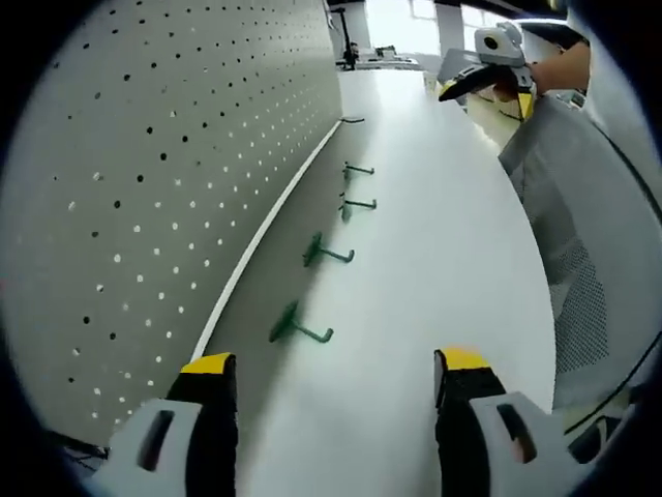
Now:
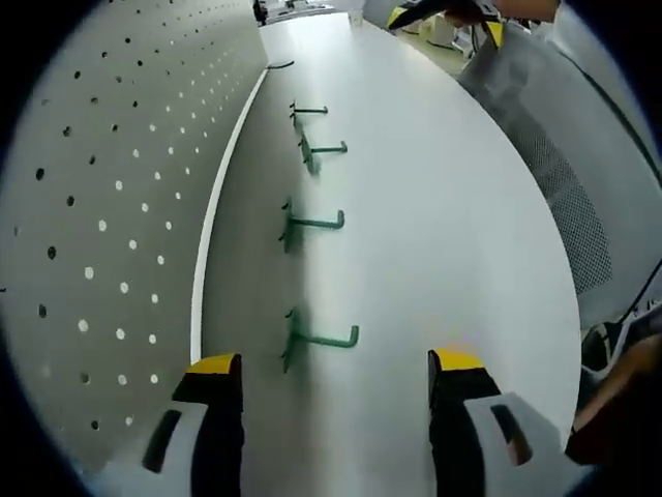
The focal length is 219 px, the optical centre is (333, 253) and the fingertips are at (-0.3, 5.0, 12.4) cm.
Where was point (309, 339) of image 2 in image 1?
[298, 326]
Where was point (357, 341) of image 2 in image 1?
[329, 339]
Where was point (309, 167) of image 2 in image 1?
[343, 214]
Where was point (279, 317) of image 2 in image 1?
[282, 305]
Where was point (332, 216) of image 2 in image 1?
[345, 252]
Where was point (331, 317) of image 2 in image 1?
[318, 317]
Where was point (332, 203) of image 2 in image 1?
[349, 243]
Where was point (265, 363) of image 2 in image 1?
[257, 332]
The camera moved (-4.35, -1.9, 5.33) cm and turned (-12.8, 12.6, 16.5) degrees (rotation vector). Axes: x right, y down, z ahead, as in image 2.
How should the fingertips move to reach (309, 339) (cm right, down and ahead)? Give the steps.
Same point in image 1: (298, 326)
Lens distortion: small
With the camera's turn undone = (298, 326) rotated by (12.8, -12.6, -16.5) degrees = (266, 291)
Shift in y = 291 − 339 = -48 px
Pixels from centre = 291 − 253 = 38 px
Depth = (focal length × move down − pixels from centre × move ahead) / shift = (219 × (-1.9) − 38 × 5.33) / (-48) = (-416.1 − 202.54) / (-48) = -618.64 / (-48) = 12.9 cm
Right of the camera ≈ -1.5 cm
Down from the camera ≈ 5.4 cm
From the fingertips = (right, down, depth) − fingertips = (-1.5, 5.4, 12.9) − (-0.3, 5.0, 12.4) = (-1.2, 0.4, 0.5) cm
Between the fingers? yes
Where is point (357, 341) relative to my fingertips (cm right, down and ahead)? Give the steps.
Same point in image 1: (329, 339)
Lens distortion: small
With the camera's turn undone = (329, 339) rotated by (12.8, -12.6, -16.5) degrees = (299, 292)
Shift in x = 299 − 357 = -58 px
Pixels from centre = 299 − 333 = -34 px
Depth = (focal length × move right − pixels from centre × move ahead) / shift = (219 × (-4.35) − (-34) × 5.33) / (-58) = (-952.65 − (-181.22)) / (-58) = -771.43 / (-58) = 13.3 cm
Right of the camera ≈ 1.5 cm
Down from the camera ≈ 5.7 cm
From the fingertips = (right, down, depth) − fingertips = (1.5, 5.7, 13.3) − (-0.3, 5.0, 12.4) = (1.8, 0.7, 0.9) cm
Between the fingers? maybe
